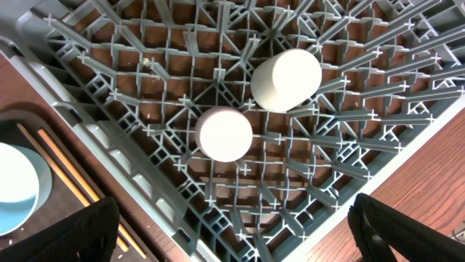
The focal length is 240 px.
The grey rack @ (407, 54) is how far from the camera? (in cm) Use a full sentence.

The camera sees the grey rack @ (407, 54) at a depth of 36.7 cm.

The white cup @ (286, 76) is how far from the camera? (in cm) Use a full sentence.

The camera sees the white cup @ (286, 76) at a depth of 25.8 cm.

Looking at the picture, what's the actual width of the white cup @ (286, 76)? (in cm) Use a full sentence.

To grasp the white cup @ (286, 76), the gripper must open about 6.1 cm.

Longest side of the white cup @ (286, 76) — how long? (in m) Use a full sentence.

The longest visible dimension of the white cup @ (286, 76) is 0.090 m.

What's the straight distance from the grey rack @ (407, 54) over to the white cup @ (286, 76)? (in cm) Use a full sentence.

The Euclidean distance from the grey rack @ (407, 54) to the white cup @ (286, 76) measures 25.1 cm.

